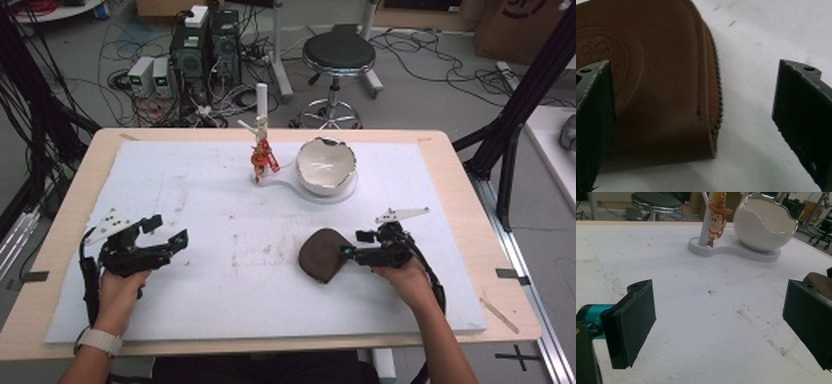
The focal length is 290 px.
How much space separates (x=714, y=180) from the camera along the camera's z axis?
0.113 m

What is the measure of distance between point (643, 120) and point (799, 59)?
0.078 meters

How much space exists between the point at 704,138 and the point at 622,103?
3.3 centimetres

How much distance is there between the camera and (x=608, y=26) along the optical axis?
125 millimetres

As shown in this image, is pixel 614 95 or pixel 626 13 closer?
pixel 614 95

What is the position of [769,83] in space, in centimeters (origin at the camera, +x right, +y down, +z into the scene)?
(2.9, -0.6, 13.2)

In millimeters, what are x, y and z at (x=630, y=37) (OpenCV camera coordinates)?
(-32, -25, 120)

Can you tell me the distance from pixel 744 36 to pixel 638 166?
0.269 feet

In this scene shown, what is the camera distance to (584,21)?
130 mm

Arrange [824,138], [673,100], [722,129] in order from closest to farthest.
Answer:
1. [824,138]
2. [673,100]
3. [722,129]

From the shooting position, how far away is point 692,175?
0.379 ft

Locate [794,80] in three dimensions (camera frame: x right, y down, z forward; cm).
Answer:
(2.7, -0.5, 9.0)

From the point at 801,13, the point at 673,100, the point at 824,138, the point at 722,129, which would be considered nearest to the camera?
the point at 824,138

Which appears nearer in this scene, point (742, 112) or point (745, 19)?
point (742, 112)

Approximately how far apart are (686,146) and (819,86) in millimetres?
47

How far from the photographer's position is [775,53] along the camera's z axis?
139 mm

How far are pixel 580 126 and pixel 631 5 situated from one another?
3.14 inches

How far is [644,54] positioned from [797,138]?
0.211 ft

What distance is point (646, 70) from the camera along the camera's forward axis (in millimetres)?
110

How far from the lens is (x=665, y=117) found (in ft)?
0.327

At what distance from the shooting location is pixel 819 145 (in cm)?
8.0

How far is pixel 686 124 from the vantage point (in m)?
0.099

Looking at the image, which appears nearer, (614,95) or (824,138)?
(824,138)
